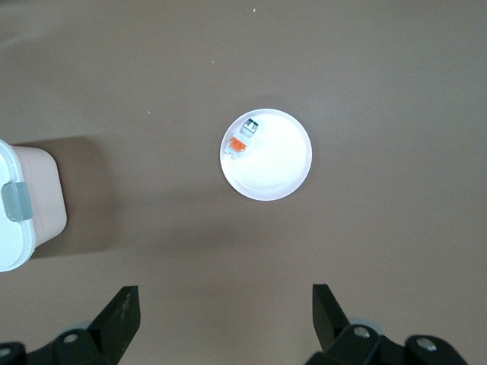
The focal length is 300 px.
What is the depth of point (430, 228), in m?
0.61
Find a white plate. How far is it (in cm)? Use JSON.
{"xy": [272, 166], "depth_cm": 60.6}
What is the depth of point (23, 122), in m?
0.63
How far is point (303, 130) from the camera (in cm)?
58.4
